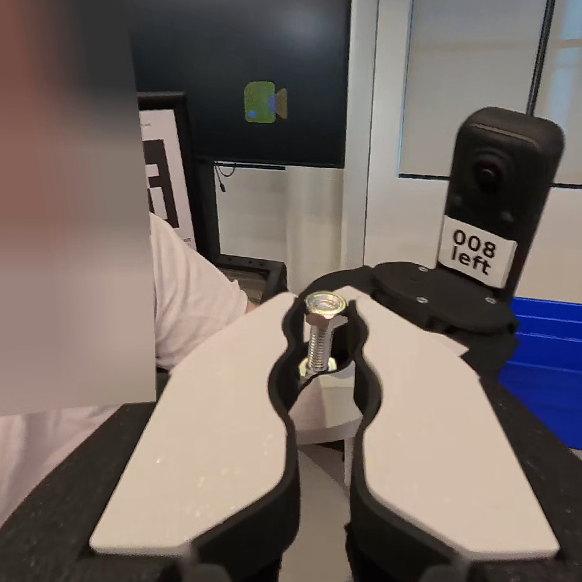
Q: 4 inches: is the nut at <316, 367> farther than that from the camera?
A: yes
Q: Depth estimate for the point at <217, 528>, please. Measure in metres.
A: about 0.062 metres
